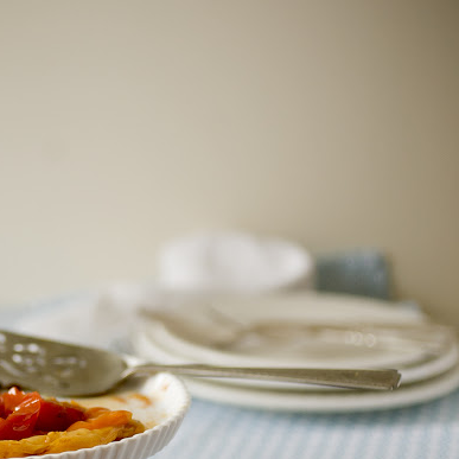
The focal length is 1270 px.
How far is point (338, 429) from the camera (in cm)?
79.6
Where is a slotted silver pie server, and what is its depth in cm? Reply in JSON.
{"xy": [95, 363], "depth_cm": 67.4}
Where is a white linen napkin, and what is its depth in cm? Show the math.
Pixel: (177, 285)
Edge pixels: (20, 330), (300, 247)
Span in pixels = √((300 − 20)² + (330 − 247)²) = 292 px
Physical span ≈ 26.2 cm
Distance from the camera = focal length × physical span / span in pixels = 1270 × 26.2 / 292 = 114.0 cm
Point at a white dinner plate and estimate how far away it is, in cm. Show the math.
Pixel: (292, 344)
Edge pixels: (140, 330), (422, 320)
Span in pixels = √((422 − 140)² + (330 − 320)²) = 282 px
Physical span ≈ 19.8 cm
Distance from the camera = focal length × physical span / span in pixels = 1270 × 19.8 / 282 = 89.2 cm
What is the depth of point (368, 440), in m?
0.776
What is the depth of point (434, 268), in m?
1.260
